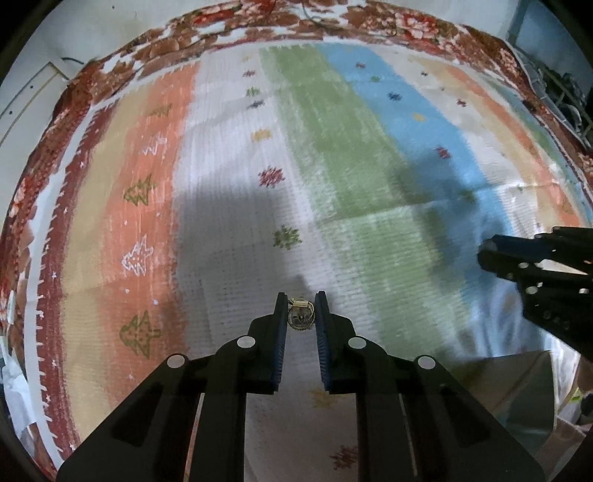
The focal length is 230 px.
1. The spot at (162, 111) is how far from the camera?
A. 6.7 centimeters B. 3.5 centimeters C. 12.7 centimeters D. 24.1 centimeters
D. 24.1 centimeters
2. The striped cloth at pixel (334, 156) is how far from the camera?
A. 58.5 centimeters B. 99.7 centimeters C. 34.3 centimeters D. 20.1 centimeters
D. 20.1 centimeters
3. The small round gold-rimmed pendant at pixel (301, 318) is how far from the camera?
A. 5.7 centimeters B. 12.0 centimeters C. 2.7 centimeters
B. 12.0 centimeters
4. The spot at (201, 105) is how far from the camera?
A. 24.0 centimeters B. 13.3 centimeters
A. 24.0 centimeters
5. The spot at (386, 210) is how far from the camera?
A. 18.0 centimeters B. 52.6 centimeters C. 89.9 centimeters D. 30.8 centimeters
A. 18.0 centimeters
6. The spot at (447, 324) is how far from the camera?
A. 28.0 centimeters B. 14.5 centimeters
B. 14.5 centimeters
